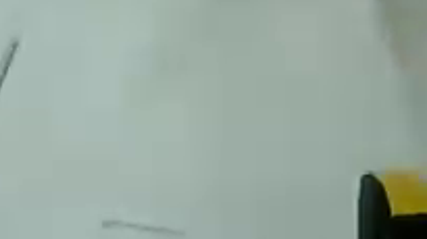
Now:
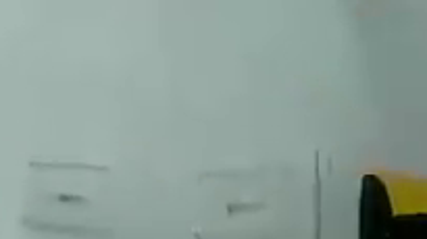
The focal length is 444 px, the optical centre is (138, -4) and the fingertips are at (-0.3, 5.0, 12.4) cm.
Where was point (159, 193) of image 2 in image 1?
out of view
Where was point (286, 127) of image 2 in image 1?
[333, 205]
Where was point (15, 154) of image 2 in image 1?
[85, 211]
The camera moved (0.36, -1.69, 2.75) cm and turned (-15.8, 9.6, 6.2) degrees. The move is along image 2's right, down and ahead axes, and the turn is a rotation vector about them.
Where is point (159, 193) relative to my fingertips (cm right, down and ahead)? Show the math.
In image 1: out of view, so can't triangulate
Depth ≈ 14.7 cm
Right of the camera ≈ 0.7 cm
Down from the camera ≈ 7.0 cm
From the fingertips = (right, down, depth) - fingertips = (0.7, 7.0, 14.7) - (-0.3, 5.0, 12.4) = (1.0, 2.0, 2.3) cm
Between the fingers? no
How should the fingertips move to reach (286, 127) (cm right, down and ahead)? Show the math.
In image 1: (333, 205)
Lens distortion: too large to triangulate
Depth ≈ 14.7 cm
Right of the camera ≈ 5.3 cm
Down from the camera ≈ 4.7 cm
From the fingertips = (right, down, depth) - fingertips = (5.3, 4.7, 14.7) - (-0.3, 5.0, 12.4) = (5.6, -0.3, 2.3) cm
Between the fingers? no
